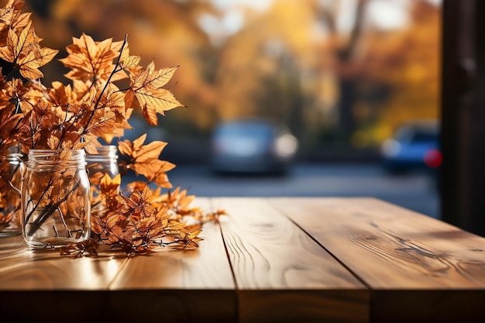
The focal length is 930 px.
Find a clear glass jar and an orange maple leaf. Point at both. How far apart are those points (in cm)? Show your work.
Clear glass jar: pixel (56, 198), depth ≈ 122.8 cm
Orange maple leaf: pixel (152, 91), depth ≈ 123.1 cm
Difference across the image ≈ 18.9 cm
Depth difference = 123.1 - 122.8 = 0.3 cm
Total distance = sqrt(difference across the image^2 + depth difference^2) = sqrt(18.9^2 + 0.3^2) = 18.9 cm
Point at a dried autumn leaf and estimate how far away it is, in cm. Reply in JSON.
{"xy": [91, 59], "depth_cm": 132.3}
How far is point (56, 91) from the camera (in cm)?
129.6
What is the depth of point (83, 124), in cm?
124.9
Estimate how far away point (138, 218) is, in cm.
126.2
